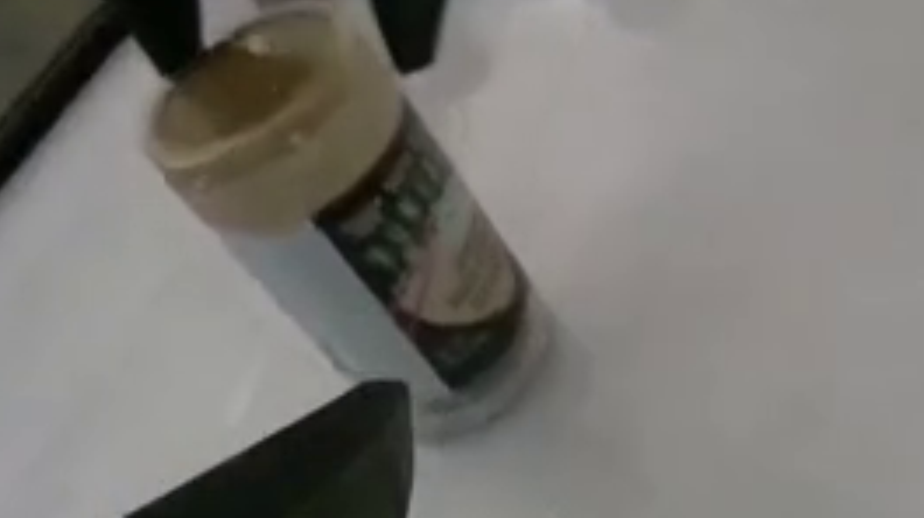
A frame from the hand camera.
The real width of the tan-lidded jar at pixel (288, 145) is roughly 53 millimeters.
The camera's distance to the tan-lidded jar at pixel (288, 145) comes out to 252 millimeters.
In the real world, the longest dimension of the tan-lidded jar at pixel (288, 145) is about 117 millimeters.
